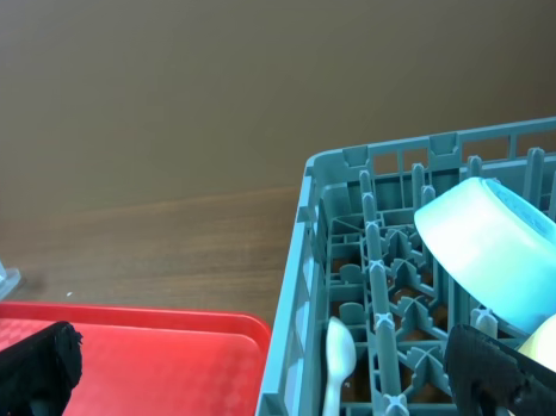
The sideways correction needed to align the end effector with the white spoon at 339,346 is 5.3 cm right.
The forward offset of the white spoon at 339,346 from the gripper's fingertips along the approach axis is 13.4 cm.
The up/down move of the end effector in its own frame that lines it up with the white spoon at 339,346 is 13.6 cm down.
